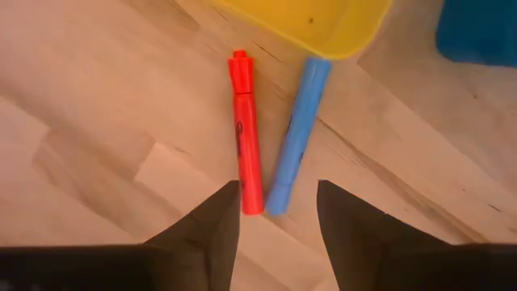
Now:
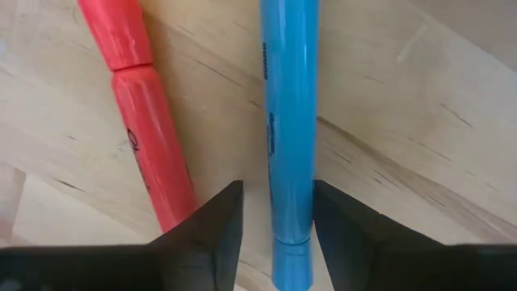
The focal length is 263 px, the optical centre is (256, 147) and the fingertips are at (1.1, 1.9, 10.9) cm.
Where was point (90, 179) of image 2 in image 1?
[196, 148]
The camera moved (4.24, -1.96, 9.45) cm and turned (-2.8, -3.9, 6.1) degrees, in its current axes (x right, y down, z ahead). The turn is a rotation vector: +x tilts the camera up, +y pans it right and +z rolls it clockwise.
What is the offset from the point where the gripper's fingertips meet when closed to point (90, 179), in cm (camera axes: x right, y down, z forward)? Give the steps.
In image 1: (196, 148)
Lens distortion: small
Corrected for the turn = (196, 148) rotated by (2.8, 3.9, -6.1) degrees = (214, 141)
Shift in x = 214 - 90 = 124 px
Pixels from centre = 214 - 256 = -42 px
Depth = (focal length * move right - pixels from centre * move ahead) / shift = (263 * 4.24 - (-42) * 9.45) / 124 = (1115.12 - (-396.9)) / 124 = 1512.02 / 124 = 12.2 cm
Right of the camera = (x - centre x) * depth / focal length = (90 - 256) * 12.2 / 263 = -7.7 cm
Down from the camera = (y - centre y) * depth / focal length = (179 - 147) * 12.2 / 263 = 1.5 cm
From the fingertips = (right, down, depth) - fingertips = (-7.7, 1.5, 12.2) - (1.1, 1.9, 10.9) = (-8.8, -0.4, 1.3) cm
Would closing now pinch that exact spot? no
